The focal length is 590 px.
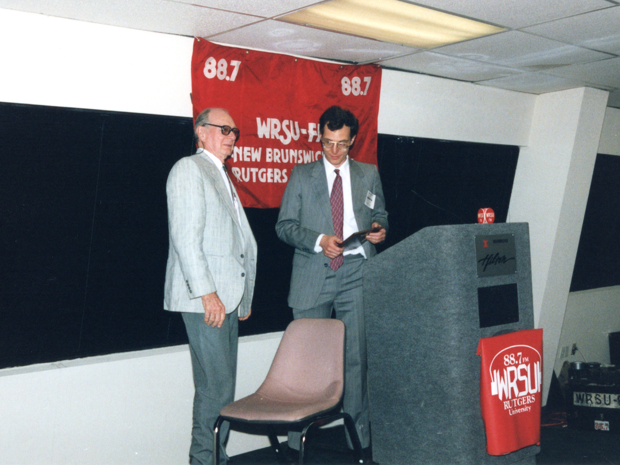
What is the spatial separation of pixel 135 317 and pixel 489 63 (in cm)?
271

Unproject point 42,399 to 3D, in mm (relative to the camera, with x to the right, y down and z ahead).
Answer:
(-1237, 771, 2755)

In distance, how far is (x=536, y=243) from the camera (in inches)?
193

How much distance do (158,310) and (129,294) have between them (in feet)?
0.62

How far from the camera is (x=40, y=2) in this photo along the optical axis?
252cm

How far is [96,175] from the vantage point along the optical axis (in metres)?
2.90

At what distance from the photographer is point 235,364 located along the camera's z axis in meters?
2.62

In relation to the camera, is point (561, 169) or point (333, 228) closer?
point (333, 228)

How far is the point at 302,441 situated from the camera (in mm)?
2204

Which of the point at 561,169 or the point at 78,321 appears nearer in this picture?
the point at 78,321

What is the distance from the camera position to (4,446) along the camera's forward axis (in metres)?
2.64

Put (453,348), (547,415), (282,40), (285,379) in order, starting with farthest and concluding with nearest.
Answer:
1. (547,415)
2. (282,40)
3. (285,379)
4. (453,348)

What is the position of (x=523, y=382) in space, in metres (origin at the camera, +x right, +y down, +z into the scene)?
(0.82, 0.57, 2.26)

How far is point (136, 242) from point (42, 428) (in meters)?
0.97

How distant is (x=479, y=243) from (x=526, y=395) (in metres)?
0.61

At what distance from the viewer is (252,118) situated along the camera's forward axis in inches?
131

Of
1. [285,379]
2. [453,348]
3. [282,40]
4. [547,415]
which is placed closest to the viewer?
[453,348]

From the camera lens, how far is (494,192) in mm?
4970

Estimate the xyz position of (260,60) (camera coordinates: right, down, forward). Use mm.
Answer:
(-280, -971, 3352)

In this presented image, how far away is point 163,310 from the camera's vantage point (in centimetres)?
316

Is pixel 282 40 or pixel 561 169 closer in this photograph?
pixel 282 40

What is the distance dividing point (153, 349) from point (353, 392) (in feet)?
3.53

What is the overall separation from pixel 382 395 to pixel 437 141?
7.95 ft
